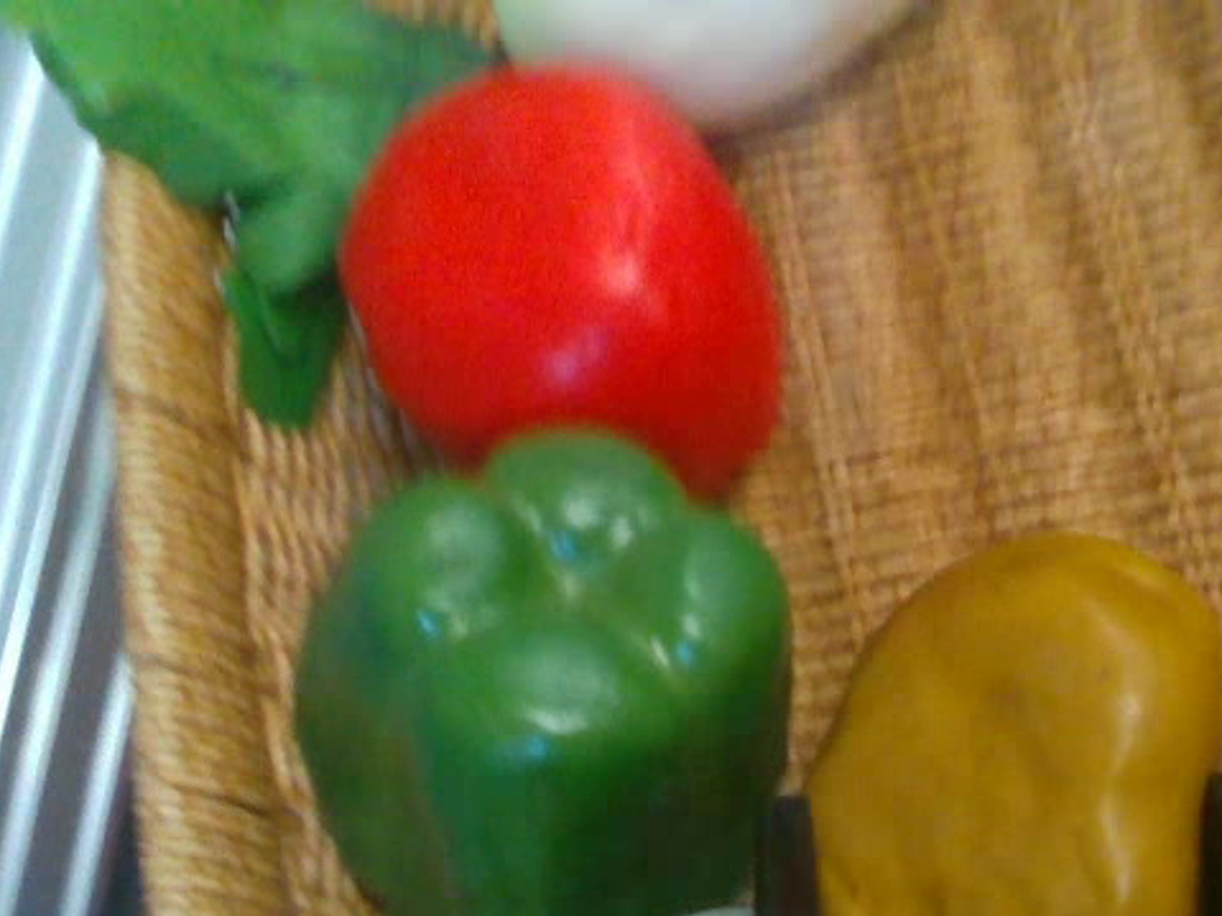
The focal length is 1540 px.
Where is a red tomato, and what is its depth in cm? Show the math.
Position in the image: (565, 269)
Endpoints: (346, 237), (777, 302)
Apparent size = sqrt((777 - 346)^2 + (302 - 237)^2) = 436 px
Physical size ≈ 7.4 cm
Depth = focal length * physical size / apparent size = 1540 * 7.4 / 436 = 26.1 cm
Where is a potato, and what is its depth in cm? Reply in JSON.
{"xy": [1024, 792], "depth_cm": 17.4}
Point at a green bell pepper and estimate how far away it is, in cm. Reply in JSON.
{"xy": [552, 741], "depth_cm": 19.9}
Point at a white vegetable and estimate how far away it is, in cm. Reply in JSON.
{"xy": [679, 39], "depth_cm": 27.2}
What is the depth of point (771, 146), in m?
0.31
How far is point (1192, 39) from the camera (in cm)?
28.8
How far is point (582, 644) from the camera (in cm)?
20.5
